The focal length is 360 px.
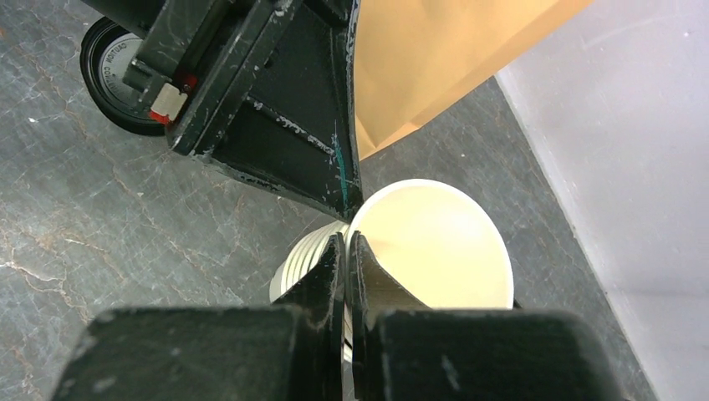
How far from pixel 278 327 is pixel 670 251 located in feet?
1.944

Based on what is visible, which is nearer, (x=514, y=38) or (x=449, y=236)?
(x=449, y=236)

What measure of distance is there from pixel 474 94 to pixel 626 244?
0.296 meters

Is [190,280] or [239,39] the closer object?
[239,39]

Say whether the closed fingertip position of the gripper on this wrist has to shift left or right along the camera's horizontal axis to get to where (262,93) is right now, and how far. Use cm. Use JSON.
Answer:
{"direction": "left", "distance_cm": 2.8}

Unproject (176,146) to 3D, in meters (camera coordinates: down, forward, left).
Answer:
(-0.015, 0.099, 0.049)

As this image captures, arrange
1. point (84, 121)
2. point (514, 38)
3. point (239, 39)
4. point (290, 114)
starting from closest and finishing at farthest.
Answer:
point (239, 39) < point (290, 114) < point (514, 38) < point (84, 121)

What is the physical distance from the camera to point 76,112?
1.064 feet

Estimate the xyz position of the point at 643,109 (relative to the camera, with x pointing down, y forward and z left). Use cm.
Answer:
(-10.9, 42.4, -34.5)

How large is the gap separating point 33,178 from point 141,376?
37.2 cm

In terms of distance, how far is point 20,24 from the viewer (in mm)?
323

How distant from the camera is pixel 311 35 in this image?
120 millimetres

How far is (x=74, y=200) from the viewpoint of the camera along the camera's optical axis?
0.309 m

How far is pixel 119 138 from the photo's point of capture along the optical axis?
1.092 feet

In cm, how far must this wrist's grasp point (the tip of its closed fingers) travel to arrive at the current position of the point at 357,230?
0.8

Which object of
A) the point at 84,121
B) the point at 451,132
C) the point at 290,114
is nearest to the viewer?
the point at 290,114

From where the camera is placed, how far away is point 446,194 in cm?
17.4

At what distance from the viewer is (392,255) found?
200 millimetres

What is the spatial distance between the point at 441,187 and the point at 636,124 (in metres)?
0.411

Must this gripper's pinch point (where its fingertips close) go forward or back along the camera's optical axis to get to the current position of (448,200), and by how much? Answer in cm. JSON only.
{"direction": "forward", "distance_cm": 2.7}

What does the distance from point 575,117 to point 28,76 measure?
24.24 inches

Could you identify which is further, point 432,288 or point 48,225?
point 48,225

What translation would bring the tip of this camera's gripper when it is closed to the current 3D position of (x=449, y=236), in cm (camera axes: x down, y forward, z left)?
(0.1, 3.7, -5.1)

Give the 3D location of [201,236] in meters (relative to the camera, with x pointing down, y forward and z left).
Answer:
(0.032, 0.341, 0.143)

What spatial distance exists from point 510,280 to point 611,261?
0.468m

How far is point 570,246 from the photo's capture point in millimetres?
517

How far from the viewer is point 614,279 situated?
52.8 cm
